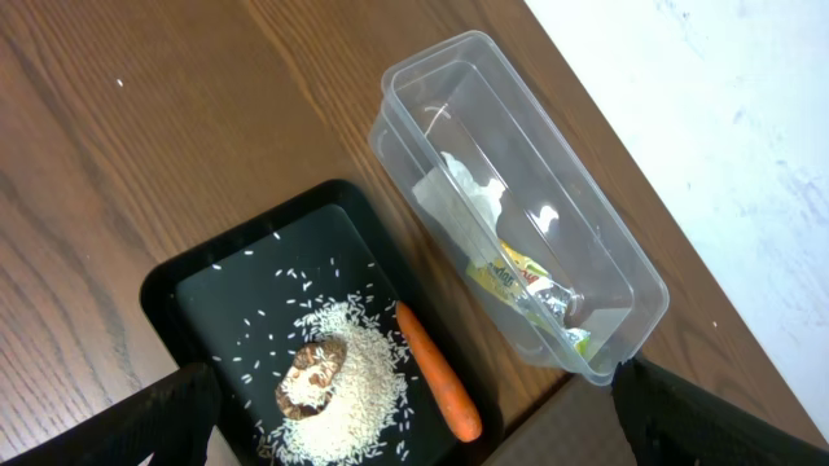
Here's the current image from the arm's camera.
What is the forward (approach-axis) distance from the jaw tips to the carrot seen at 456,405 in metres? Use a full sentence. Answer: For the fingertips to be even with the carrot seen at 456,405, the arm must advance 0.193 m.
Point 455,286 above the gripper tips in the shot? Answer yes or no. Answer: Yes.
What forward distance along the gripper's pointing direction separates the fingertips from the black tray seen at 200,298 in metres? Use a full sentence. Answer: The black tray seen at 200,298 lies ahead of the gripper tips, along the gripper axis, by 0.211 m.
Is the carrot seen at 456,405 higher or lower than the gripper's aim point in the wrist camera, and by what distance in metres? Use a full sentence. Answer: In the gripper's own frame, the carrot seen at 456,405's up/down displacement from the approach line is 0.225 m down.
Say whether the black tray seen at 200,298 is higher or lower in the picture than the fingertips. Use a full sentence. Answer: In the picture, the black tray seen at 200,298 appears higher than the fingertips.
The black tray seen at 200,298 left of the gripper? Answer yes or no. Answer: yes
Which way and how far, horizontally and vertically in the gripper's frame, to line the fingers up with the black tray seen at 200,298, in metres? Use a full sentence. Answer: Aligning the claw with the black tray seen at 200,298 in the gripper frame takes 0.176 m left and 0.125 m down.
